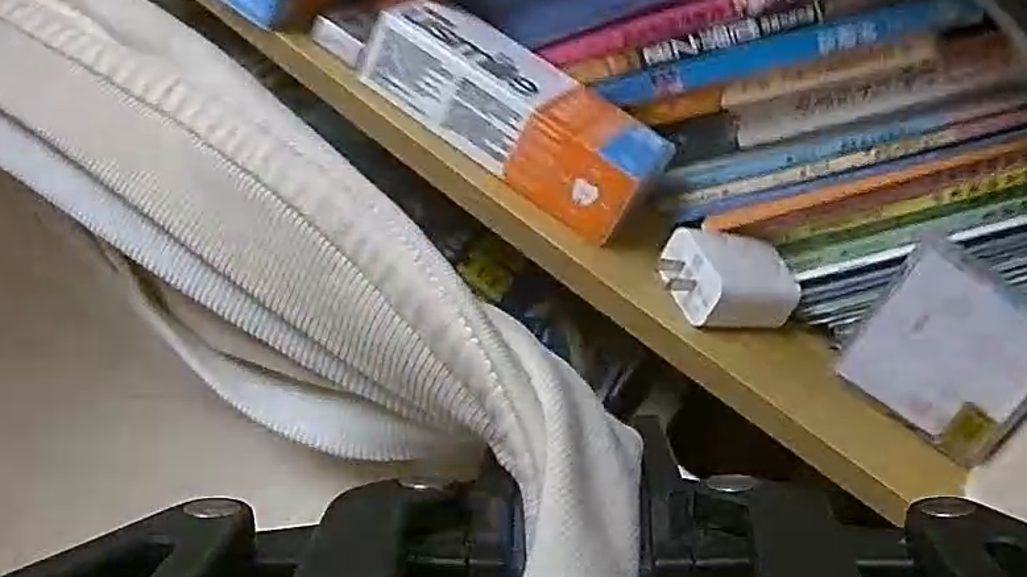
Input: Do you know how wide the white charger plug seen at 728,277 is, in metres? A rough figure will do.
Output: 0.04
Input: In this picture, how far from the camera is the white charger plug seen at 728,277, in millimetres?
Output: 421
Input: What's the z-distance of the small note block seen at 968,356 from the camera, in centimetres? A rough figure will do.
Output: 41
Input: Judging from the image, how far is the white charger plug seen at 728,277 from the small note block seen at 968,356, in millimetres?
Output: 117
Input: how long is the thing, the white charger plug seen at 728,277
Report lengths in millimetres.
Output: 67
